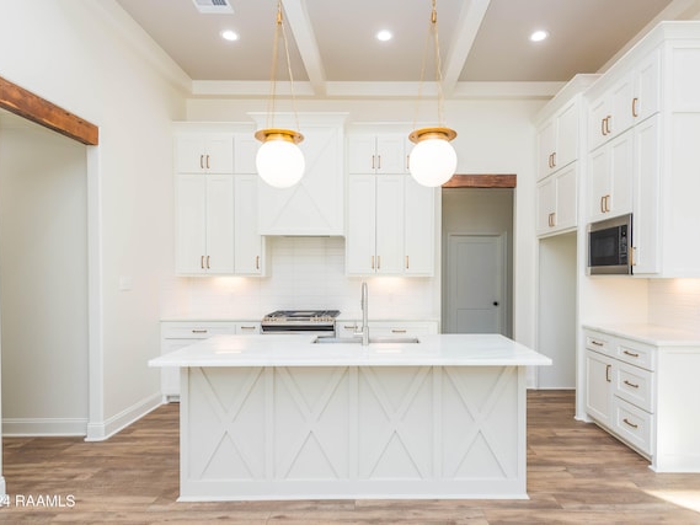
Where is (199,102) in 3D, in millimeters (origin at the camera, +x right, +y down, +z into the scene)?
(-1746, -1864, 4966)

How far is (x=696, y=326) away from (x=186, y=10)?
15.3 ft

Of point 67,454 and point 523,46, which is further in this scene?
point 523,46

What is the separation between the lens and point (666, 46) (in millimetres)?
2754

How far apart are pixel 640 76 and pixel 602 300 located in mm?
1844

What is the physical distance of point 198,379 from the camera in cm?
251

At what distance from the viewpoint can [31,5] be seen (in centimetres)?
276

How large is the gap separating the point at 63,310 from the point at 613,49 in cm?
545

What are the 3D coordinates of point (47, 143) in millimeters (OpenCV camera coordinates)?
(-2454, -969, 3487)

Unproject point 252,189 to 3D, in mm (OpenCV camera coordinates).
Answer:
(-1033, -775, 4532)

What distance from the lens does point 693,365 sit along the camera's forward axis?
2.76m

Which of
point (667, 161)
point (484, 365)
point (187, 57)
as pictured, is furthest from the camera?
point (187, 57)

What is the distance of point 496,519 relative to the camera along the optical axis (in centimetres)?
226

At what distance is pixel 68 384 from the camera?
352 cm

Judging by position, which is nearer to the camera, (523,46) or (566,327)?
(523,46)

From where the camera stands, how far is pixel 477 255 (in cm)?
653

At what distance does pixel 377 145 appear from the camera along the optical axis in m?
4.49

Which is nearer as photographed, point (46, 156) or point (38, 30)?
point (38, 30)

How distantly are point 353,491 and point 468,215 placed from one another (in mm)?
4857

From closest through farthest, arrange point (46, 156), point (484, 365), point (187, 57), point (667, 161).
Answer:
point (484, 365) → point (667, 161) → point (46, 156) → point (187, 57)

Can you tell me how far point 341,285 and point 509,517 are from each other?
299 centimetres

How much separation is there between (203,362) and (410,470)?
4.48ft

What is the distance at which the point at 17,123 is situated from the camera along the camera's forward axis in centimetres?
344
